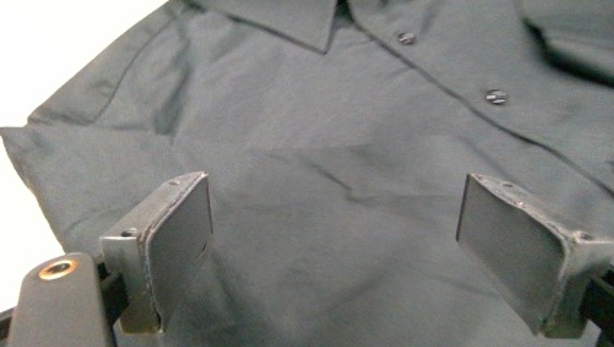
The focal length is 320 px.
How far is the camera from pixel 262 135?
17.4cm

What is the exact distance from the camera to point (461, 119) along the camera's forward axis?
169 mm

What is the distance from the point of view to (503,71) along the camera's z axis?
18.4 cm

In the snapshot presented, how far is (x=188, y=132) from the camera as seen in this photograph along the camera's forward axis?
7.02 inches

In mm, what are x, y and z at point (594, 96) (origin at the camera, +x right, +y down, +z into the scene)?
(163, -44, 177)

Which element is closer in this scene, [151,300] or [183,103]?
[151,300]

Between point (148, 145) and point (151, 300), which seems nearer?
point (151, 300)

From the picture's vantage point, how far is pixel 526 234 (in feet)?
0.231

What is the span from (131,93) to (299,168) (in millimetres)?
119

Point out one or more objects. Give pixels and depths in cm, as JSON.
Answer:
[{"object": "shirt", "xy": [326, 136], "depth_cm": 17.1}]

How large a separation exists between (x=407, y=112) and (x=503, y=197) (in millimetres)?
105

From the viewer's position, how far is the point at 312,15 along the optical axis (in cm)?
22.2

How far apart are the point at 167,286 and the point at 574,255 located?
0.085 m

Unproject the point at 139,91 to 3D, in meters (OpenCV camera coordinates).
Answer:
(-0.103, -0.051, 0.193)

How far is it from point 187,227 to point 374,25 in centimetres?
18.9

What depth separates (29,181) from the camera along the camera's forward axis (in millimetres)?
164

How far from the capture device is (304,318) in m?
0.120

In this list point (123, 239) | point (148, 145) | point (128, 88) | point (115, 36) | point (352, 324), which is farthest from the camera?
point (115, 36)
